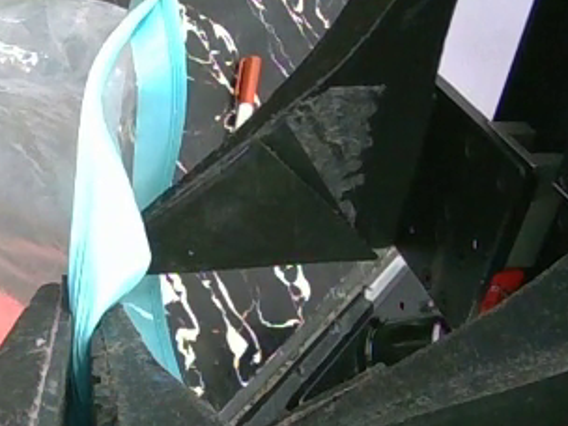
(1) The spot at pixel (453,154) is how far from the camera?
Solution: 21.3 centimetres
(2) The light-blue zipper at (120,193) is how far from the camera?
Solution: 13.5 centimetres
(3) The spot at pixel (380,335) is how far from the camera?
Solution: 58.8 centimetres
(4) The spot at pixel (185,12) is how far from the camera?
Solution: 54.6 centimetres
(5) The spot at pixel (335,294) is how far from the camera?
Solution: 59.9 centimetres
